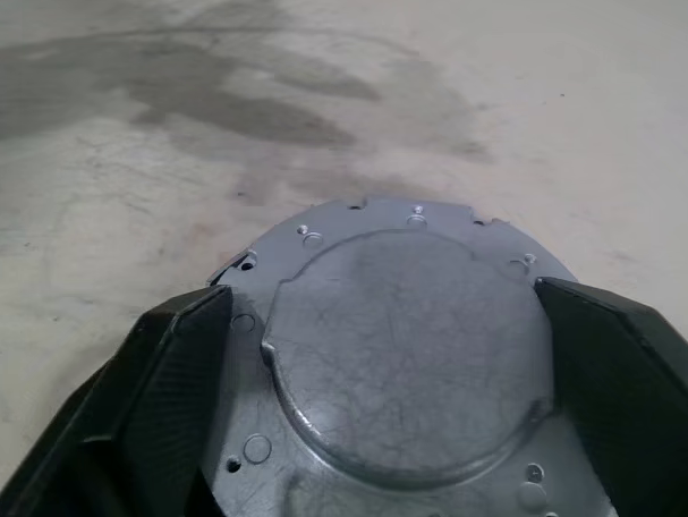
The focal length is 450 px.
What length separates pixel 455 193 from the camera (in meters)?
0.178

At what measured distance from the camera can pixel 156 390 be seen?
6.3 cm

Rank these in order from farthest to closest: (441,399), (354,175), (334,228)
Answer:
1. (354,175)
2. (334,228)
3. (441,399)

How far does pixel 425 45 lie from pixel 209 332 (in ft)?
0.742

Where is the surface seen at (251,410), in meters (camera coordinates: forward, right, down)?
(0.085, -0.018, 0.029)

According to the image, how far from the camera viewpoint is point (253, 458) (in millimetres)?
79

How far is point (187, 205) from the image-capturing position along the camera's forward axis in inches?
6.28

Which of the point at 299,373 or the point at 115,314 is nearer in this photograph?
the point at 299,373

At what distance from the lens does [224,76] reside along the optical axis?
0.209 meters

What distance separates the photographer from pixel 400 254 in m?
0.104

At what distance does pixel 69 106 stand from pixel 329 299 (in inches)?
6.34

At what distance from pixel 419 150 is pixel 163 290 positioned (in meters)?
0.119

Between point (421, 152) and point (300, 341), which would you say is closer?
point (300, 341)

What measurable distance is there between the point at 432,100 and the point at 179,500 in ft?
0.655

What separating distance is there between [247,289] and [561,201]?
0.451 ft

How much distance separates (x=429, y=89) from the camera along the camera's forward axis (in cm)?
22.4

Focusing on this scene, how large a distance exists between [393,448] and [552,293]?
46mm

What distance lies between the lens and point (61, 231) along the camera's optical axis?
0.146m

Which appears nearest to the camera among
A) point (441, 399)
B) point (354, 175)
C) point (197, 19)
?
point (441, 399)

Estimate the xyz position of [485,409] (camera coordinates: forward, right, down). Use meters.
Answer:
(0.083, 0.026, 0.028)

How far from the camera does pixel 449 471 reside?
0.249ft

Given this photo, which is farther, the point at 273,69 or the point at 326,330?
the point at 273,69

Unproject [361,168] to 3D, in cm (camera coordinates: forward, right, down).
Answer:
(18.2, 0.7, -3.6)
